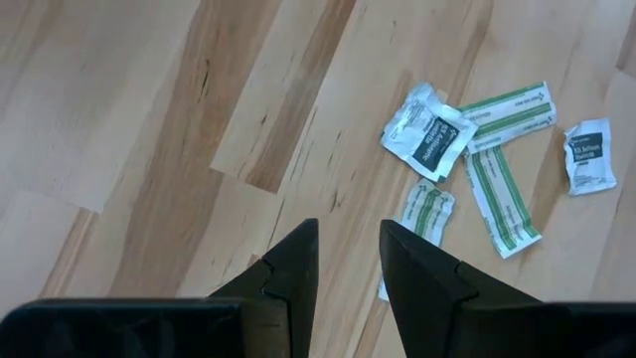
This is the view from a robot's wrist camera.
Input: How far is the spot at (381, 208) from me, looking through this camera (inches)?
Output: ~8.7 in.
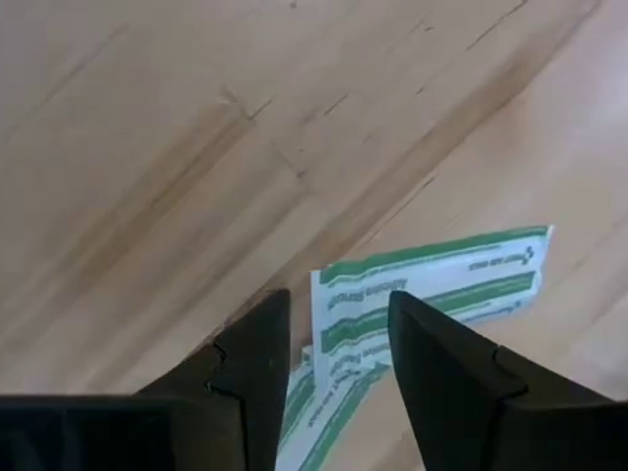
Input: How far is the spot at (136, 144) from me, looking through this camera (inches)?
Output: ~3.0 in.
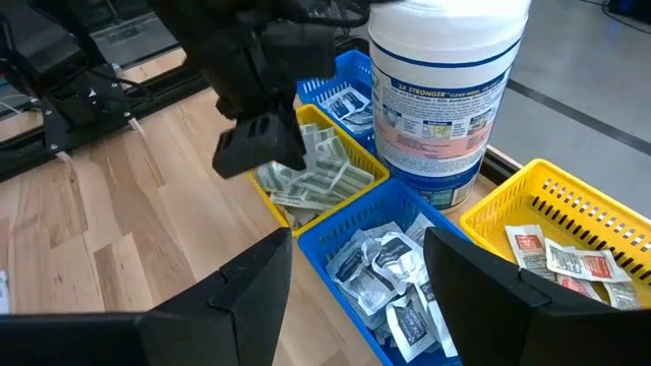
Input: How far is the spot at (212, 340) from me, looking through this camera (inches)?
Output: ~2.0 in.
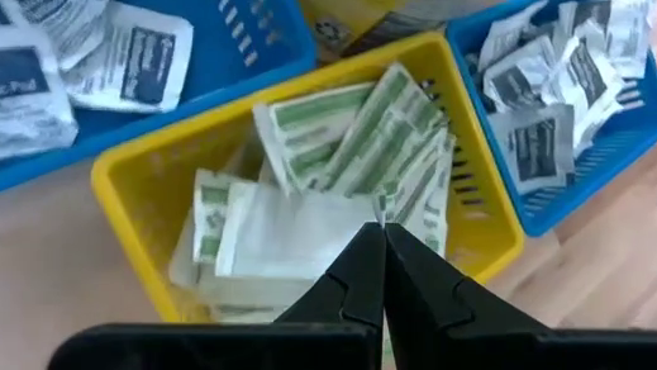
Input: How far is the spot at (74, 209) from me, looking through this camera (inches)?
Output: ~7.0 in.
